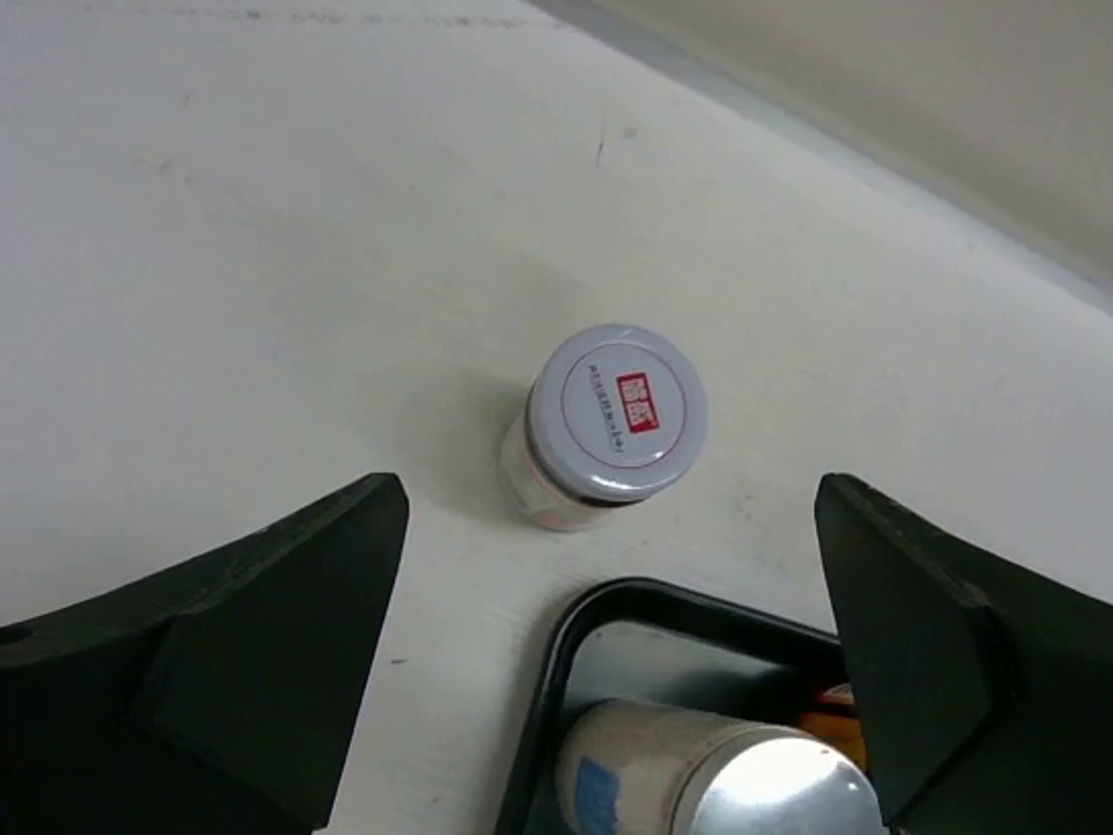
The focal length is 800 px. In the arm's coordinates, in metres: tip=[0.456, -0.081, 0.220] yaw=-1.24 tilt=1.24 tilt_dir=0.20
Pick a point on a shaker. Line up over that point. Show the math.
Shaker: pixel (751, 803)
Spot straight below the gripper: (459, 599)
Offset right in the image ≈ 0.054 m
Offset up in the image ≈ -0.062 m
Image right, in the arm's axes = (cos(yaw), sin(yaw)) = (cos(-1.24), sin(-1.24)) = (0.325, -0.946)
Image up, in the arm's axes = (-sin(yaw), cos(yaw)) = (0.946, 0.325)
Move = offset right × image right + offset up × image up = 0.054 × (0.325, -0.946) + (-0.062) × (0.946, 0.325) = (-0.041, -0.071) m
Goal = tip + move = (0.456, -0.081) + (-0.041, -0.071) = (0.415, -0.152) m
Length of the move = √((-0.041)² + (-0.071)²) = 0.082 m
Lined up already (within 0.02 m)? 0.082 ≥ 0.02, so no
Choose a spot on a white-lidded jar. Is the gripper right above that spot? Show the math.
White-lidded jar: pixel (614, 420)
Spot straight below the gripper: (459, 599)
Offset right in the image ≈ 0.035 m
Offset up in the image ≈ 0.050 m
Image right, in the arm's axes = (cos(yaw), sin(yaw)) = (cos(-1.24), sin(-1.24)) = (0.325, -0.946)
Image up, in the arm's axes = (-sin(yaw), cos(yaw)) = (0.946, 0.325)
Move = offset right × image right + offset up × image up = 0.035 × (0.325, -0.946) + 0.050 × (0.946, 0.325) = (0.059, -0.017) m
Goal = tip + move = (0.456, -0.081) + (0.059, -0.017) = (0.515, -0.098) m
Length of the move = √(0.059² + (-0.017)²) = 0.061 m
Lined up (within 0.02 m)? 0.061 ≥ 0.02, so no
